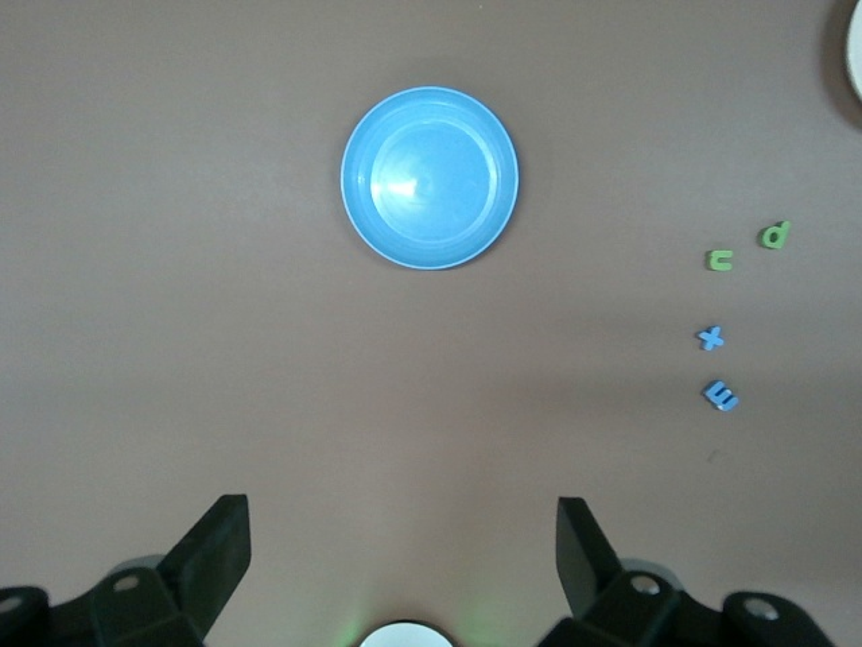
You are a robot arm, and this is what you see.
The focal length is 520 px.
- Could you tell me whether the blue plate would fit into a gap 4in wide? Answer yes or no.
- no
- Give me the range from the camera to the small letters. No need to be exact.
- 24in
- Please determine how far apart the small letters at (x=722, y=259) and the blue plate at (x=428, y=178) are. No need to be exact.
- 14in
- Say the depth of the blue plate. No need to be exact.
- 24in
